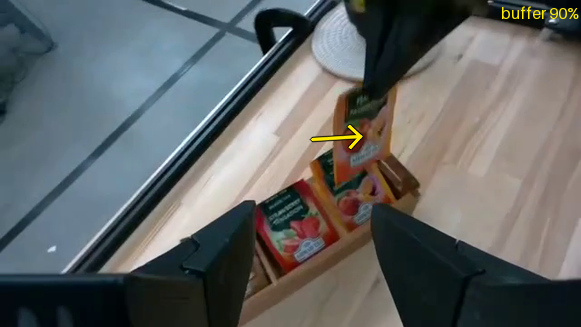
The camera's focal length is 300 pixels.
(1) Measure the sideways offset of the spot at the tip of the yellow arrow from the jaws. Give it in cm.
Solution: Approximately 4.4 centimeters right.
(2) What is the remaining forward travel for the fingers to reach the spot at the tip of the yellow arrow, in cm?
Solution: Approx. 13.5 centimeters.
